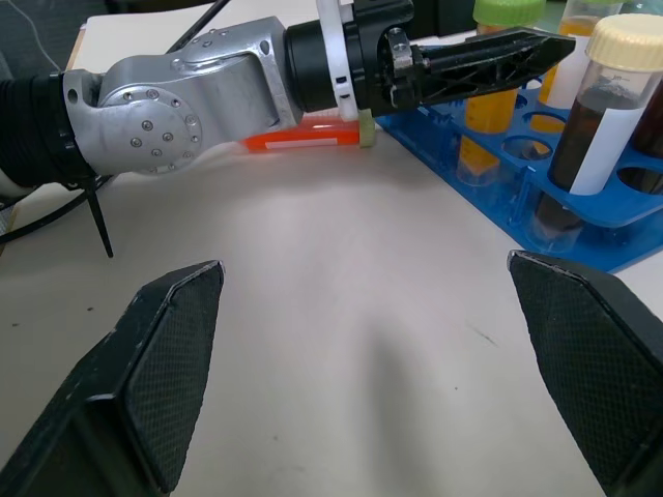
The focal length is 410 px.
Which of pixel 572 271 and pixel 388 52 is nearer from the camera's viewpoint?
pixel 572 271

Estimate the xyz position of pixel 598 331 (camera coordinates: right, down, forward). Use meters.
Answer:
(0.046, 0.014, 0.068)

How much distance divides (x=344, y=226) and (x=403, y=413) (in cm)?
12.5

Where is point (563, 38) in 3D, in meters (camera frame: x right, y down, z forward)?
(0.113, -0.100, 0.192)

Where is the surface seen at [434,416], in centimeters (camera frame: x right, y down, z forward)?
(4.5, 7.0, 16.8)

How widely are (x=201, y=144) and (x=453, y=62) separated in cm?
13.6

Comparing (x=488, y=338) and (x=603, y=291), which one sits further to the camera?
(x=488, y=338)

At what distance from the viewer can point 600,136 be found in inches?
7.30

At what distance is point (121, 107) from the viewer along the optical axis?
20.0 cm

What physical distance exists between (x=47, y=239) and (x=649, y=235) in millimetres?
370

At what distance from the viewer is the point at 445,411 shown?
0.169 m

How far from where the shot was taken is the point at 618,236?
0.770 feet

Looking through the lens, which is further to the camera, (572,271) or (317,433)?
(317,433)

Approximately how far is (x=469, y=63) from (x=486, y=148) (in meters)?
0.063

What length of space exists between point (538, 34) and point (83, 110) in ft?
0.734

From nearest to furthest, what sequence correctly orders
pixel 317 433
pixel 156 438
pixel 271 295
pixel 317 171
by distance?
pixel 156 438, pixel 317 433, pixel 271 295, pixel 317 171

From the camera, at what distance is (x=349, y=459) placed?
15.7 centimetres

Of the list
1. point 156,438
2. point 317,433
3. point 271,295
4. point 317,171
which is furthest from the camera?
point 317,171

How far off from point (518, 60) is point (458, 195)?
0.103 m

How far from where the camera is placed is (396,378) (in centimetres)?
18.1

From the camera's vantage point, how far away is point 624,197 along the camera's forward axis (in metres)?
0.202

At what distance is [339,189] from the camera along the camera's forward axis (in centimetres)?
28.9

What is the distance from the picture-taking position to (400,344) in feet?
0.634
